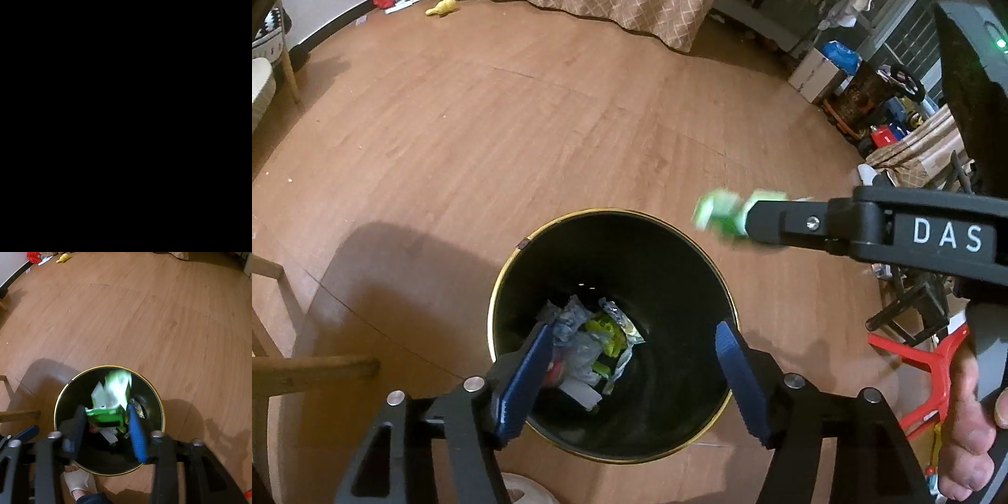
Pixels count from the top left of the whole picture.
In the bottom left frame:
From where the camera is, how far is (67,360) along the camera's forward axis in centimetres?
61.6

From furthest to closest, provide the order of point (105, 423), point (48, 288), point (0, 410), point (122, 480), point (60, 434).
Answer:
point (48, 288) → point (0, 410) → point (122, 480) → point (105, 423) → point (60, 434)

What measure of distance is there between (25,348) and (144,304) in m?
0.770

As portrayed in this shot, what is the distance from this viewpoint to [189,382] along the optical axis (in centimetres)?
55.0

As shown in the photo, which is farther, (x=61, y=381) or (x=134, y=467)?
(x=61, y=381)

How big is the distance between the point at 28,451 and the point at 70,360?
2.005ft

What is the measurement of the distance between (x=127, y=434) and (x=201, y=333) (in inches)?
23.63

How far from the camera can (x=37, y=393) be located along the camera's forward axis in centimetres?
57.9

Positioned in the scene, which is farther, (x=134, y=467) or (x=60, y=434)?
(x=134, y=467)

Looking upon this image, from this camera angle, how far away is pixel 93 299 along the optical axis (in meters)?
0.727

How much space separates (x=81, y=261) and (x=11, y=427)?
1.533m

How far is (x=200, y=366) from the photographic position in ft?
1.861

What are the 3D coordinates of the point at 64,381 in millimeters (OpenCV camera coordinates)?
(-284, 18, 587)

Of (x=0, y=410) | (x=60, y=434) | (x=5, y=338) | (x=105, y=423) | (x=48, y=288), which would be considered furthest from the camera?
(x=48, y=288)

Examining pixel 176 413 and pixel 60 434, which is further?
pixel 176 413

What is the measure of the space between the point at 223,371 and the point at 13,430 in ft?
3.761

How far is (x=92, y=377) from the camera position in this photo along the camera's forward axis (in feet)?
1.050

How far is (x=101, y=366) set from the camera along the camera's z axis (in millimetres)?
306

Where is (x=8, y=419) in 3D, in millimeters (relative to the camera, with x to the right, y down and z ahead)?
(-472, 176, 384)

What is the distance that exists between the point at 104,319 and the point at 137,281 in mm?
396

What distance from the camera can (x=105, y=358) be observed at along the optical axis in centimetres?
60.5

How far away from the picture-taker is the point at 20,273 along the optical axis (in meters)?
1.125

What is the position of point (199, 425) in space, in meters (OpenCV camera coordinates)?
(0.321, 0.200, 0.499)
